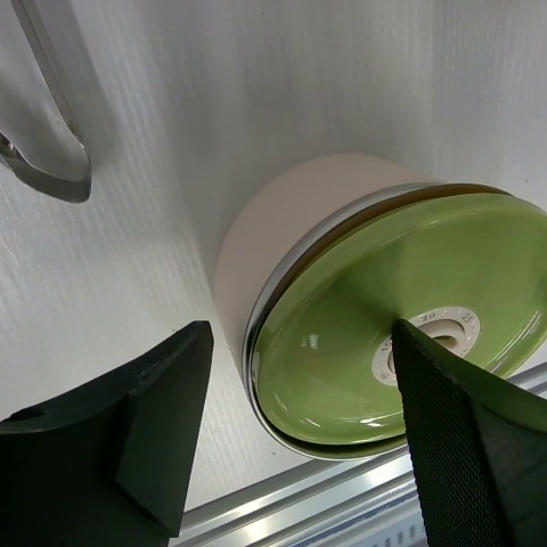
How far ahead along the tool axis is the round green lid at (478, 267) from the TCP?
0.011 m.
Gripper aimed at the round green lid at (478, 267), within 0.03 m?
Nope.
